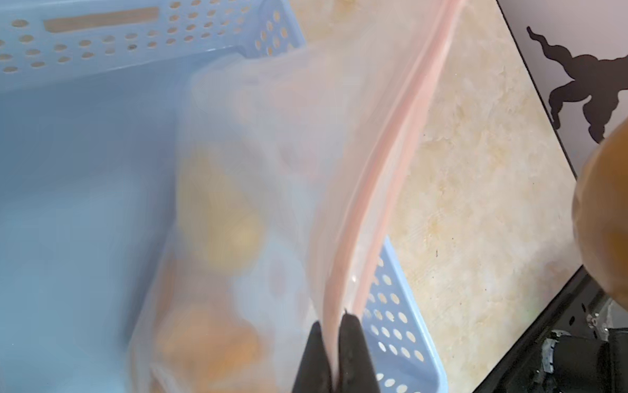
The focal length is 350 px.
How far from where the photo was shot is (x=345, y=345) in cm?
8.6

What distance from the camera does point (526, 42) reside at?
60.6 cm

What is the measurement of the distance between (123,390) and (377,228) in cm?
24.8

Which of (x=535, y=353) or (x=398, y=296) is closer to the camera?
(x=398, y=296)

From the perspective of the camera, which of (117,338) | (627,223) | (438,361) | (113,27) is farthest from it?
(438,361)

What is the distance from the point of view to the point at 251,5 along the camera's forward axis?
10.93 inches

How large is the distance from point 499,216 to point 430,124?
0.151 m

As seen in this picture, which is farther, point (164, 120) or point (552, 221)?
point (552, 221)

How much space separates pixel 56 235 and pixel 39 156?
53mm

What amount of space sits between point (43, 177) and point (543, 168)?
61.2 centimetres

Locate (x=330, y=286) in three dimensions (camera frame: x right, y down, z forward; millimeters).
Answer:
(4, 18, 83)

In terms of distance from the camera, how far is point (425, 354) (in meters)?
0.288

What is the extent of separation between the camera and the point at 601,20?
0.507 metres

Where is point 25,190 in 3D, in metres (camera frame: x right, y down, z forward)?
(-0.192, -0.006, 0.247)

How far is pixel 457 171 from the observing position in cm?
44.7

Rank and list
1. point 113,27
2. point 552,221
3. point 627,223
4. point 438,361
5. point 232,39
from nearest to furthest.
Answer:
point 627,223, point 113,27, point 438,361, point 232,39, point 552,221

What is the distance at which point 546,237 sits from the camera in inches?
19.96

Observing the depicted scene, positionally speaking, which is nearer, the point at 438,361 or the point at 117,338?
the point at 117,338

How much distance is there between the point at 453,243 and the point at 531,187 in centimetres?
19.0

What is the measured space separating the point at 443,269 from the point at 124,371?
31.4 cm

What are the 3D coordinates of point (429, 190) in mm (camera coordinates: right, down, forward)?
(138, -9, 420)

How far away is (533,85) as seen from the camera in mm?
563

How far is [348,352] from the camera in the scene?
0.084m
